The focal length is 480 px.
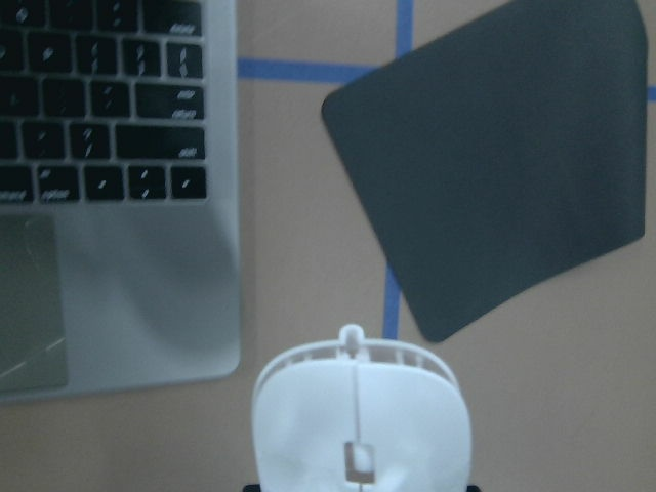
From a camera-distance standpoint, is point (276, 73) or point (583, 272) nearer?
point (276, 73)

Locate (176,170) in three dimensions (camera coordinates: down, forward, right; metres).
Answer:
(-0.037, 0.230, -0.073)

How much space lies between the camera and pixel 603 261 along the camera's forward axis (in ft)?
1.022

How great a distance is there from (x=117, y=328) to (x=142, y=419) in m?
0.053

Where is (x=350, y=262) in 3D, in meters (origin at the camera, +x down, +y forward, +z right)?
(0.008, 0.267, 0.012)

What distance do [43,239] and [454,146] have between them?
0.216 metres

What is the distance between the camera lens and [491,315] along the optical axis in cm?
29.6

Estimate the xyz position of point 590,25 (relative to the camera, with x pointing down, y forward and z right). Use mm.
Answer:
(-131, 278, 155)

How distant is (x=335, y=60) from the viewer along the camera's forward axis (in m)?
0.246

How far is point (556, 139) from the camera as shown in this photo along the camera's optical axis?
11.11 inches

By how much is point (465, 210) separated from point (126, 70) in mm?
192

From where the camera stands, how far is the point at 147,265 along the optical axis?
0.769 feet

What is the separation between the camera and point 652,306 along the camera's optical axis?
32.9 centimetres

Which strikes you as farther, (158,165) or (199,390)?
(199,390)

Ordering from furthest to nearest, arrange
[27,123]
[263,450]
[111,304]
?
[111,304] → [27,123] → [263,450]

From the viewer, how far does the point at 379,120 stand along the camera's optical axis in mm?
257

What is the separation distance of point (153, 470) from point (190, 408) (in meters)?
0.040

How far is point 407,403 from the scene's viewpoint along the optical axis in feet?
0.486

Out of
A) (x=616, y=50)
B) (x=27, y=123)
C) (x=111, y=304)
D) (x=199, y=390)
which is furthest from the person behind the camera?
(x=616, y=50)

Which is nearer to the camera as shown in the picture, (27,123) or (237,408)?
(27,123)

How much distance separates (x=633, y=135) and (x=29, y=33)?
333 mm

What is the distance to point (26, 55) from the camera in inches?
8.05

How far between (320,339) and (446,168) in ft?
0.397
